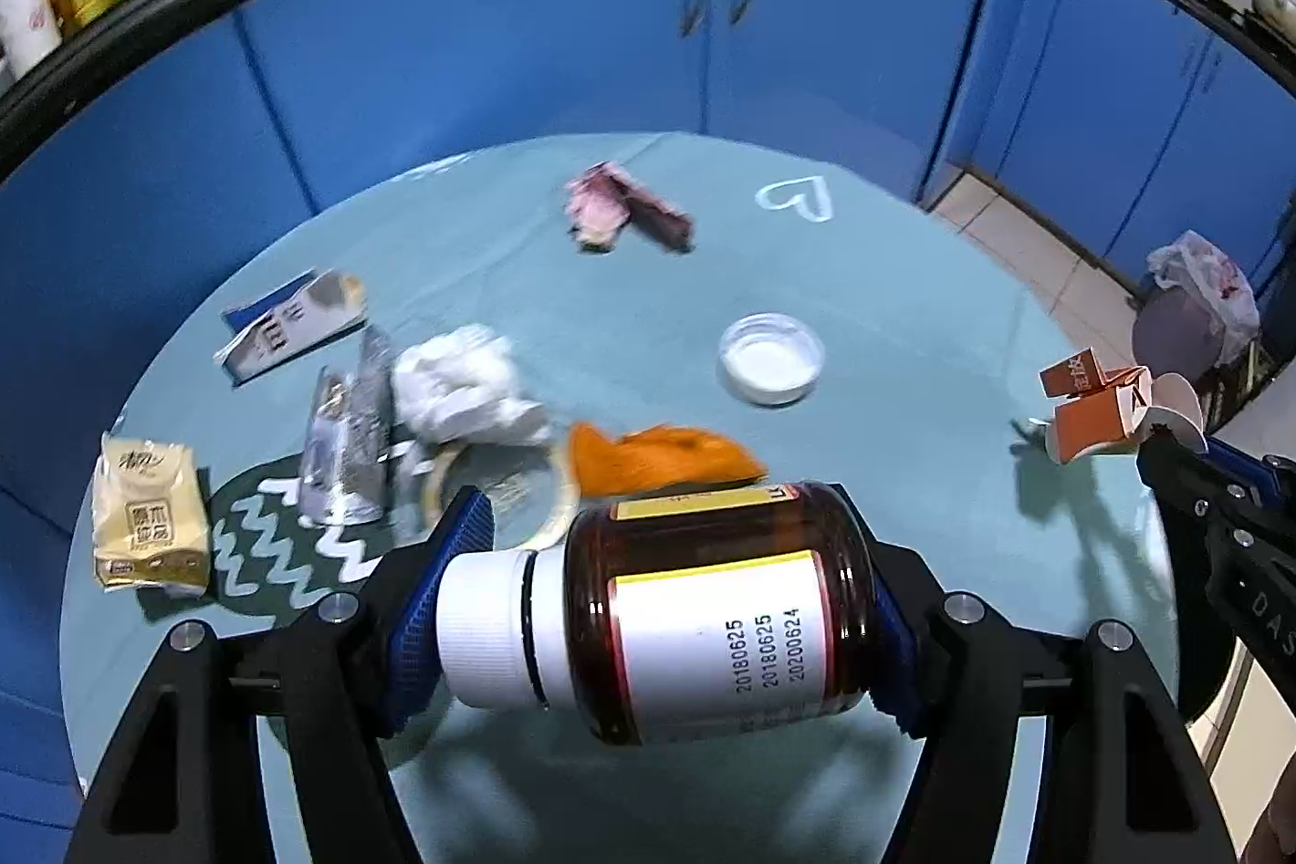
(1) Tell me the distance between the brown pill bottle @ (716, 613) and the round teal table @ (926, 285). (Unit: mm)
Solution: 246 mm
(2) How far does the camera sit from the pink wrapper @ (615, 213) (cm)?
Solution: 28.4 cm
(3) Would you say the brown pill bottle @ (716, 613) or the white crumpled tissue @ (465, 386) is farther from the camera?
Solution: the white crumpled tissue
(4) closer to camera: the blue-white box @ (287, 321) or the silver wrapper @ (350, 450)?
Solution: the silver wrapper
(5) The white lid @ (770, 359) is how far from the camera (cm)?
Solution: 22.7 cm
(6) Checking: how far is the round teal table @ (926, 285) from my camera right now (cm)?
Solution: 26.6 cm
